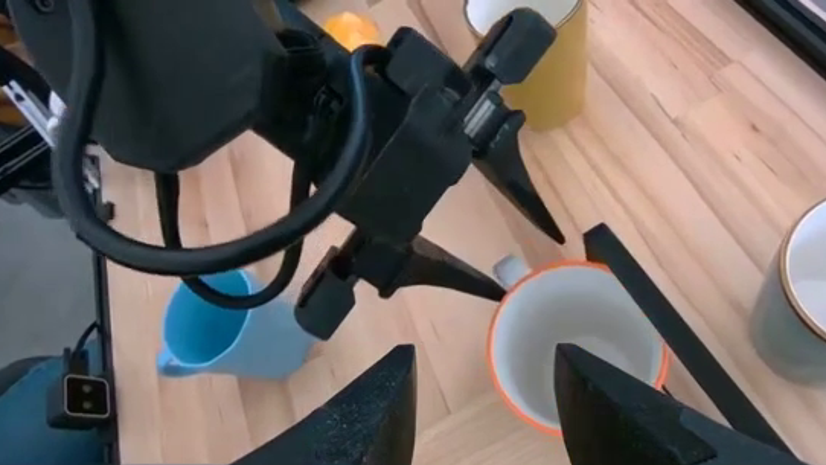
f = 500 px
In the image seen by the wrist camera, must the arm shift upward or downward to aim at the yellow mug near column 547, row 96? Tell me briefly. The gripper should go up.
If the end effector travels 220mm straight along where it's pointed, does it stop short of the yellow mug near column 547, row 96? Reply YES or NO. YES
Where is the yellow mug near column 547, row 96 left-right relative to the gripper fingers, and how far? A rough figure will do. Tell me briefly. 76mm to the right, more or less.
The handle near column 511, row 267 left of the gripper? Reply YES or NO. NO
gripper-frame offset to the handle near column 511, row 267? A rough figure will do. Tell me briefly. Go 29mm to the right, 42mm down and 186mm forward.
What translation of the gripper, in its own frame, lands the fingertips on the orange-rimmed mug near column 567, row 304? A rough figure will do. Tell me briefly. Move the gripper 49mm to the right, 40mm down and 127mm forward.
